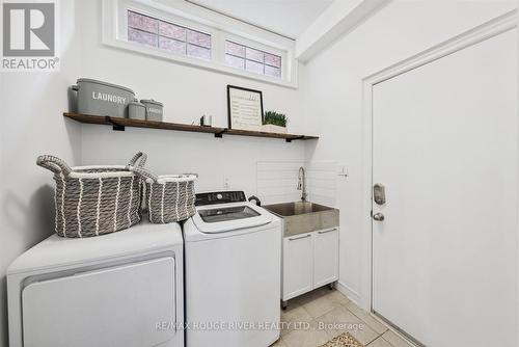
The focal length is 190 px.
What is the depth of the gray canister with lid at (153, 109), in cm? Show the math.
Endpoints: (141, 103), (162, 103)
Physical size ~ 17.3 cm
Size in the image = 162 - 141 = 21 px
Depth = focal length * physical size / size in the image = 190 * 17.3 / 21 = 156.5 cm
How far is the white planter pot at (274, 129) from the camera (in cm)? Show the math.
Endpoints: (261, 127), (287, 130)
Physical size ~ 28.6 cm
Size in the image = sqrt((287 - 261)**2 + (130 - 127)**2) = 26 px
Depth = focal length * physical size / size in the image = 190 * 28.6 / 26 = 209.0 cm
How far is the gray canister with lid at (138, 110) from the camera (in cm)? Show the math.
Endpoints: (136, 99), (136, 119)
Physical size ~ 15.8 cm
Size in the image = 119 - 99 = 20 px
Depth = focal length * physical size / size in the image = 190 * 15.8 / 20 = 150.1 cm
